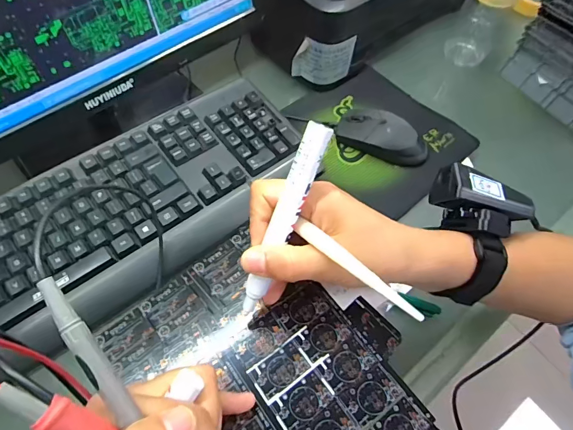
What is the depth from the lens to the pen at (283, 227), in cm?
23.7
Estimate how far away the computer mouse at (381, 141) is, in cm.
47.0
